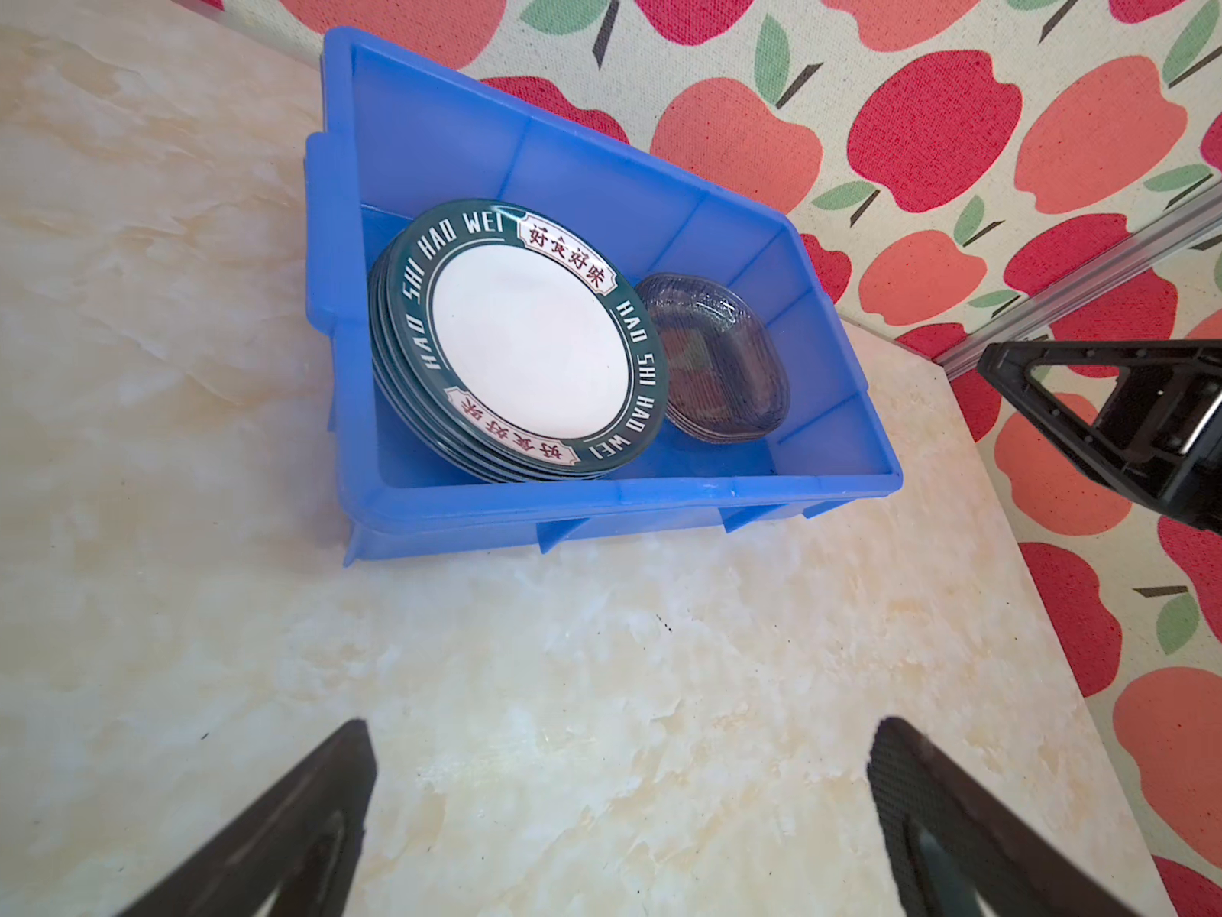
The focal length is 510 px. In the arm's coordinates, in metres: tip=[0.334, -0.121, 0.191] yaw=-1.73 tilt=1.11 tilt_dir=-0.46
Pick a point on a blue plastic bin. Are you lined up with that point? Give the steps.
Blue plastic bin: pixel (430, 138)
Spot straight below the gripper: (411, 774)
Gap right in the image: about -0.064 m (measured in the arm's xy plane; from this camera angle, the point appears right of the landing spot)
Gap up in the image: about 0.300 m
Image right, in the arm's axes = (cos(yaw), sin(yaw)) = (cos(-1.73), sin(-1.73)) = (-0.159, -0.987)
Image up, in the arm's axes = (-sin(yaw), cos(yaw)) = (0.987, -0.159)
Move = gap right * image right + gap up * image up = -0.064 * (-0.159, -0.987) + 0.300 * (0.987, -0.159) = (0.306, 0.015) m
Goal = tip + move = (0.334, -0.121) + (0.306, 0.015) = (0.640, -0.106) m
Distance to move = sqrt(0.306^2 + 0.015^2) = 0.306 m
Lined up (within 0.02 m)? 0.306 >= 0.02, so no
